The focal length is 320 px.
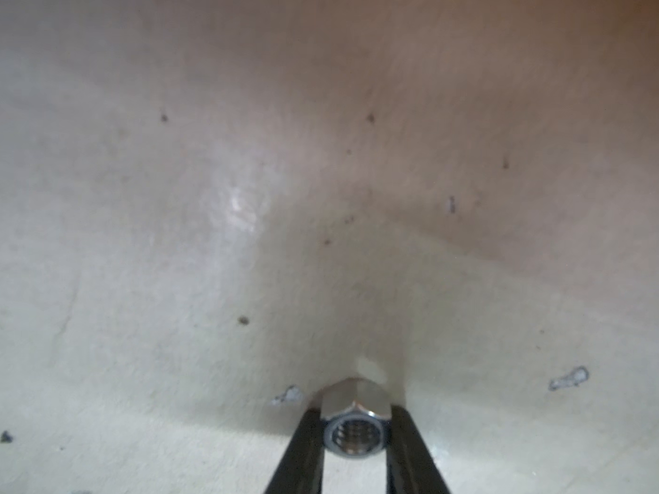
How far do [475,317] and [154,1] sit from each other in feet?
0.295

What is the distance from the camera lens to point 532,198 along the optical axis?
66 mm

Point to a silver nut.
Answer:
(355, 426)

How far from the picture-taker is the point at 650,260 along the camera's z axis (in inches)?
2.74

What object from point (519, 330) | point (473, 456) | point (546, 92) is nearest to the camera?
point (546, 92)

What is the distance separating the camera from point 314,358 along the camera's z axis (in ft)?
0.284

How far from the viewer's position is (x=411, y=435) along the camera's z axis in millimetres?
79

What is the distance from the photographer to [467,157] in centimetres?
6.4

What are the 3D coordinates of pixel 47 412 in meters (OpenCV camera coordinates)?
(-0.082, 0.045, 0.101)

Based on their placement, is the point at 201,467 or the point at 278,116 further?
the point at 201,467

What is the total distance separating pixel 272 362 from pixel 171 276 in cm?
3.3

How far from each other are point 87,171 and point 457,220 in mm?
79

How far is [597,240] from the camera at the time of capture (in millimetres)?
69

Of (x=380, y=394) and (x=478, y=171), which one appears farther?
(x=380, y=394)

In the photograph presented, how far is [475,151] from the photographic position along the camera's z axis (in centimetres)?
6.3

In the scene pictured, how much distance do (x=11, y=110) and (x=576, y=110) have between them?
110 millimetres

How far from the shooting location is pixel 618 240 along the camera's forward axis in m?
0.068

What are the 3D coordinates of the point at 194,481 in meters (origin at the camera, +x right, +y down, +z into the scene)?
(-0.045, 0.074, 0.111)
